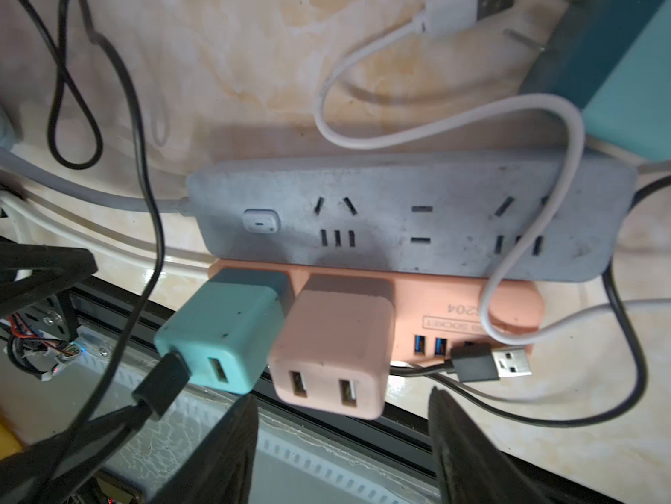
the larger teal brick @ [669, 80] offset from the fingertips along pointing direction (millimeters) = 29
planar TCP move to the grey power strip @ [407, 222] (millimeters) = right: 26; up: 44
horizontal and vertical TCP correction for the larger teal brick @ [669, 80] (millimeters) = right: 91; up: 91
the pink strip @ [451, 307] sideways correction (millimeters) = right: 47
the loose USB plug @ [496, 363] separation from fingertips (millimeters) = 73
gripper-frame vertical shift to the pink cube @ [330, 352] (millimeters) = up: 14
the teal cube @ [224, 338] horizontal side vs hand = left
